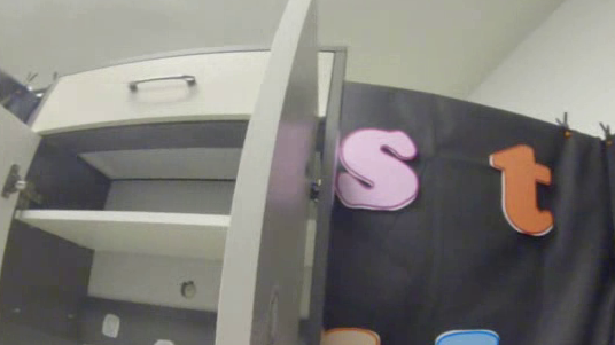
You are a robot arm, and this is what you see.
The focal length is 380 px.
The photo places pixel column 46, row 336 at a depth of 523 mm.
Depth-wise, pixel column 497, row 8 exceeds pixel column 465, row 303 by 869 mm.
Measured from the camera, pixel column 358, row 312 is 731 mm away.
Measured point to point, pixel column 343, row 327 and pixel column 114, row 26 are 2256 mm apart.
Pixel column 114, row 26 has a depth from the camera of 1892 mm.
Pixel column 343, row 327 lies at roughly 718 mm from the camera.
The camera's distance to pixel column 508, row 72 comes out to 1833 mm.
